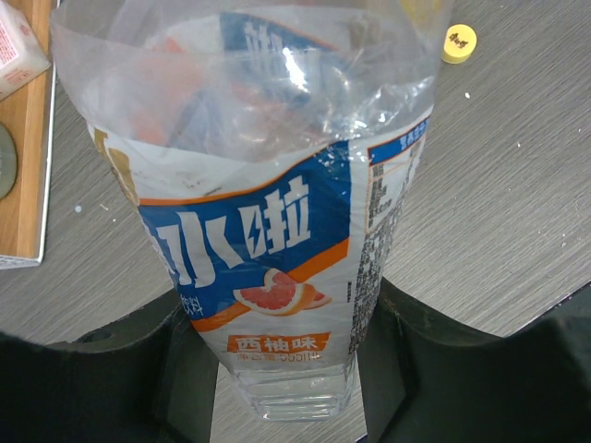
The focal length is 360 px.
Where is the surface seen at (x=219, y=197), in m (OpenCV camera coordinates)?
(-0.013, -0.005, 0.062)

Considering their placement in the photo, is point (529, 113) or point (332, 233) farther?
point (529, 113)

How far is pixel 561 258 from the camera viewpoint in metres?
0.308

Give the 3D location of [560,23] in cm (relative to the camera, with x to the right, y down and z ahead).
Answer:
(22.6, -17.1, 30.7)

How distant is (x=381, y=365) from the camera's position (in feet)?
0.309

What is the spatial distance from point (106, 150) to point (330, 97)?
0.039 m

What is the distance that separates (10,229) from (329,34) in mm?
440

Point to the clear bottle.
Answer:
[277,231]

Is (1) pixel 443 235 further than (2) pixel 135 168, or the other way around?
(1) pixel 443 235

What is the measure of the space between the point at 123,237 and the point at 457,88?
1.149ft

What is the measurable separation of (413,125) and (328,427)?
1.140 ft

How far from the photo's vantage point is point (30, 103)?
0.369 metres

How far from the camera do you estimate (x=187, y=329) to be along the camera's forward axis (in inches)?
3.66

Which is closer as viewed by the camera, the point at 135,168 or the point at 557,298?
the point at 135,168

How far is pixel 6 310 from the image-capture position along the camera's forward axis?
0.388 meters

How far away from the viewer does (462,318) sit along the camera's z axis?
32.0cm

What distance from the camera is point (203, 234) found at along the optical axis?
0.223 ft

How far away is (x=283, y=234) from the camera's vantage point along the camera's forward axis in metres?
0.067
